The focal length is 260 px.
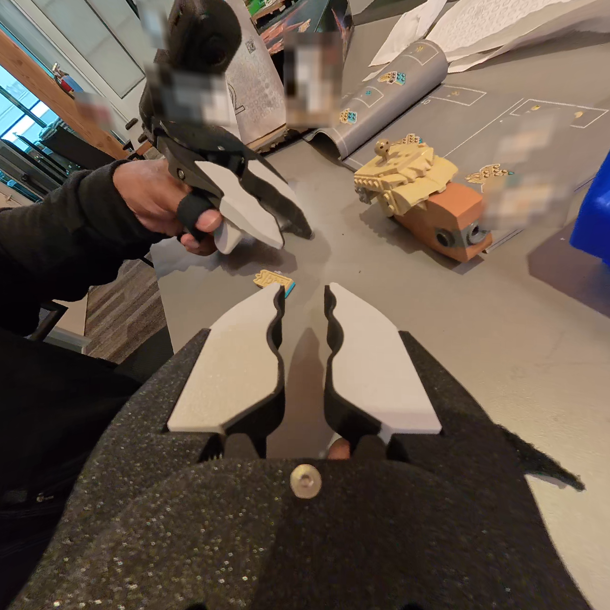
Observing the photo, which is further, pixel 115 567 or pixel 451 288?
pixel 451 288

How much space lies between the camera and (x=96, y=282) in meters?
0.329

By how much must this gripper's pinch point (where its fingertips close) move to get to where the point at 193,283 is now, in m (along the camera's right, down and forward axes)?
(-0.134, -0.016, 0.162)

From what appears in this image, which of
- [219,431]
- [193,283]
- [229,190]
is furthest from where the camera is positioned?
[193,283]

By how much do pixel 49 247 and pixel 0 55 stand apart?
2939 millimetres

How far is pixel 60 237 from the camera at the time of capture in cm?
26.9

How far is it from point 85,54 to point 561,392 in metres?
7.615

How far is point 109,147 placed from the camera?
91.14 inches

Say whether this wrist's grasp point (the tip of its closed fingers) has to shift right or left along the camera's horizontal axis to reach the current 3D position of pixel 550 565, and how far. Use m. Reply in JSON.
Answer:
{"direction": "right", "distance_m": 0.042}

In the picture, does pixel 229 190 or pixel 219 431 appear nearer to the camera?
pixel 219 431

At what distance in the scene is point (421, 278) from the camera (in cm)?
17.4

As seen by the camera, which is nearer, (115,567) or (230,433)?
(115,567)

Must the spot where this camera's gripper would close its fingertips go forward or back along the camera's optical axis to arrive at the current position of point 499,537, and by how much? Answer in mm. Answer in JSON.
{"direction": "back", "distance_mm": 101}

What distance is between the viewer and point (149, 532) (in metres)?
0.043

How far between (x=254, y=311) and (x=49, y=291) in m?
0.353

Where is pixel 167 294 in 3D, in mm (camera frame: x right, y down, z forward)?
(-173, -13, 322)

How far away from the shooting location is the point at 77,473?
0.192m

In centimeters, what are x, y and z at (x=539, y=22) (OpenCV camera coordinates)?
(20.0, -24.2, 21.9)

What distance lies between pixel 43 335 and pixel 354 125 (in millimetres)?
840

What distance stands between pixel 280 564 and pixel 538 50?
1.289ft

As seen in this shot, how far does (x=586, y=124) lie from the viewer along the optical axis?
17.0 centimetres

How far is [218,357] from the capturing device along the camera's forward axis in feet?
0.269

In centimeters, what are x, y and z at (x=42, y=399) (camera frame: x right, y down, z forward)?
(-21.7, 7.8, 21.1)

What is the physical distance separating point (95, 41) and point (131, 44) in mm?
567

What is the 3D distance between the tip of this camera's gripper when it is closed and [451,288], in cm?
9.3

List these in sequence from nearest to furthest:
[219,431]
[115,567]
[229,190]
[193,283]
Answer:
[115,567] < [219,431] < [229,190] < [193,283]

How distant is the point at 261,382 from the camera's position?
0.074 metres
